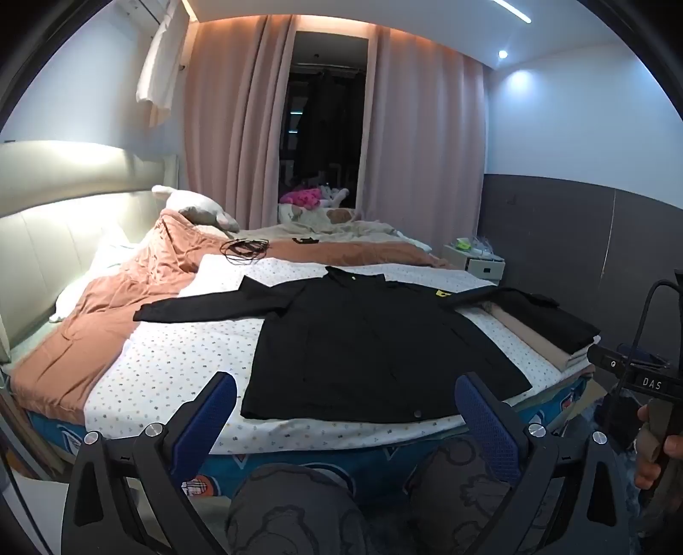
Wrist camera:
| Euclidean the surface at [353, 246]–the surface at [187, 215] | 82.5 centimeters. |
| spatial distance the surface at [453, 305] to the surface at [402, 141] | 154.5 centimeters. |
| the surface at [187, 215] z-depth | 106.1 centimeters. |
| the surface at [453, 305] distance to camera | 77.1 centimeters. |
